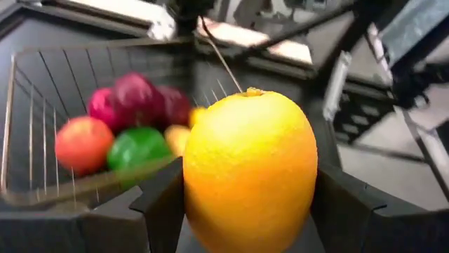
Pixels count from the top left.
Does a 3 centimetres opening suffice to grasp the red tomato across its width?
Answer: no
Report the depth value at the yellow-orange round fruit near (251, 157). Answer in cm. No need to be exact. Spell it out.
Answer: eight centimetres
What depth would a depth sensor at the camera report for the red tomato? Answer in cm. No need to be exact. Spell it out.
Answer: thirty centimetres
